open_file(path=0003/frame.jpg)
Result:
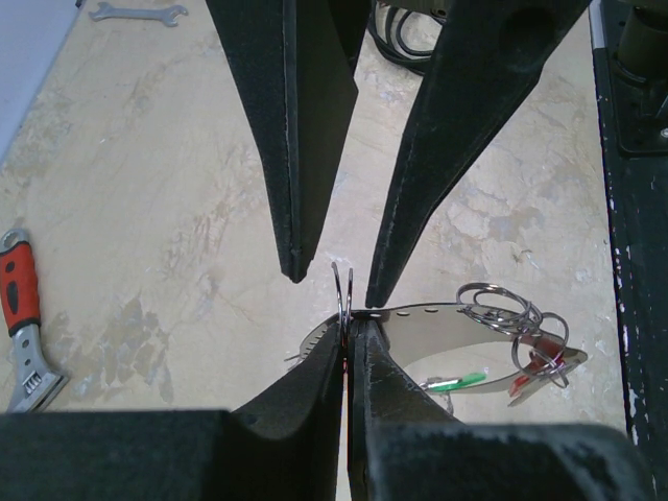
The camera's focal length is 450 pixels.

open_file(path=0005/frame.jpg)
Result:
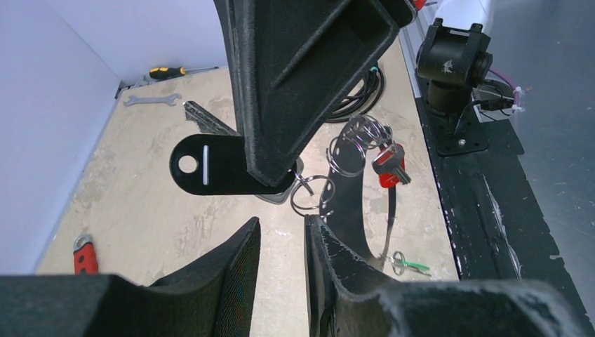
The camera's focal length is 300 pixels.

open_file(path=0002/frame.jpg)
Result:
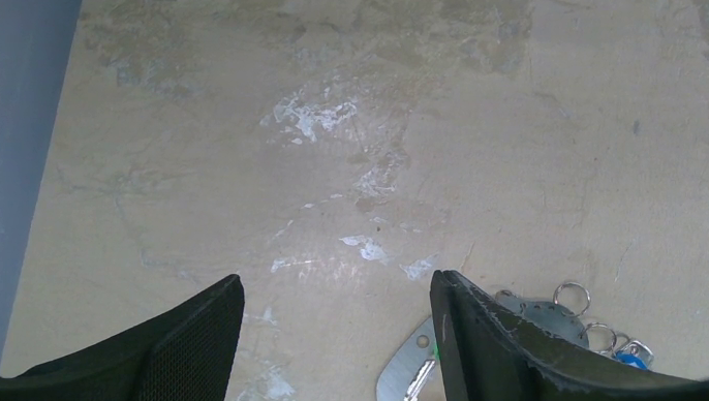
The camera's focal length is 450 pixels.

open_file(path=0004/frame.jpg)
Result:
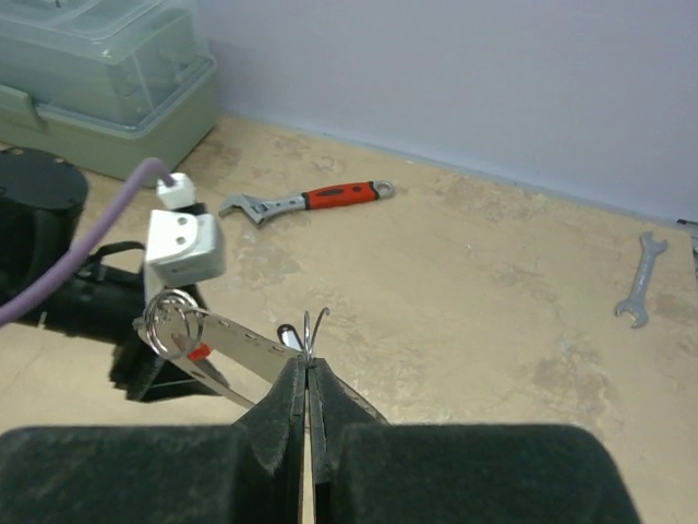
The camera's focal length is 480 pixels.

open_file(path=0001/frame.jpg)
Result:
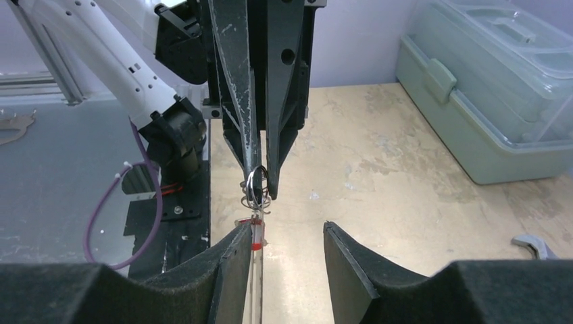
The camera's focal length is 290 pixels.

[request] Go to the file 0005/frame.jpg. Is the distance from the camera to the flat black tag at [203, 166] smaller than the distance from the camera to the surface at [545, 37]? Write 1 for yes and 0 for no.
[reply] 1
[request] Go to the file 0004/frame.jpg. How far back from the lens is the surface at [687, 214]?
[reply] That's 72.1 centimetres.
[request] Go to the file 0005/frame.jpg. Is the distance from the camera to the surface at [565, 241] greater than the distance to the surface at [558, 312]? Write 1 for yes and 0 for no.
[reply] 1
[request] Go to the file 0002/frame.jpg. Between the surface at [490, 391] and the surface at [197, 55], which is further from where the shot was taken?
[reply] My answer is the surface at [197, 55].
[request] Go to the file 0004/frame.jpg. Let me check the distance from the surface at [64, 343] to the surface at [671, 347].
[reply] Estimated: 70.7 centimetres.
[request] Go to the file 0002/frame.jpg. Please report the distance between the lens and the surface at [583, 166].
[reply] It's roughly 32.2 centimetres from the lens.
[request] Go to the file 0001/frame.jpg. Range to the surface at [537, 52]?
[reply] I'd estimate 47.6 centimetres.
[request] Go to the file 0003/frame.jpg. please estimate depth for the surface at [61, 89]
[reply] Somewhere near 64.9 centimetres.
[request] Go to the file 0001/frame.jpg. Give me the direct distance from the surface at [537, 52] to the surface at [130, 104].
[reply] About 63.8 centimetres, straight-line.
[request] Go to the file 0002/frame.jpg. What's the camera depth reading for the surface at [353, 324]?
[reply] The depth is 32.6 centimetres.
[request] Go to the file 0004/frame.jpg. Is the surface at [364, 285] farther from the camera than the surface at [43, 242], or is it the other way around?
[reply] The surface at [364, 285], by depth.
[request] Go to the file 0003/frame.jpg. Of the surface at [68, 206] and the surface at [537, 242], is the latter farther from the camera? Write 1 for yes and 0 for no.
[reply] 0
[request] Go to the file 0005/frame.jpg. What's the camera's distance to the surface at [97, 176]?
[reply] Somewhere near 63.9 centimetres.
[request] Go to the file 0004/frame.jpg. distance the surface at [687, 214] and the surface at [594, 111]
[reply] Around 21.9 centimetres, point to point.
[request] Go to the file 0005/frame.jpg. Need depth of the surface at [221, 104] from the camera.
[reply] Its depth is about 66.1 centimetres.
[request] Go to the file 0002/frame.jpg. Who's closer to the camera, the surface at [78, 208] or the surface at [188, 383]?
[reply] The surface at [188, 383], I think.
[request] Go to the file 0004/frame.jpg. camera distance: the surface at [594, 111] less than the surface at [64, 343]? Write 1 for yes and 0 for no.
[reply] 0
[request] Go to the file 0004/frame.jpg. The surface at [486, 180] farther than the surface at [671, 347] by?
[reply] Roughly 16.8 centimetres.
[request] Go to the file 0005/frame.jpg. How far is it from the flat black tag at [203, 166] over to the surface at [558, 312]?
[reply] I get 9.8 centimetres.
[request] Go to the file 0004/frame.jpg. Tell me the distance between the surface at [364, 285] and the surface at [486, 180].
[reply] Around 28.1 centimetres.
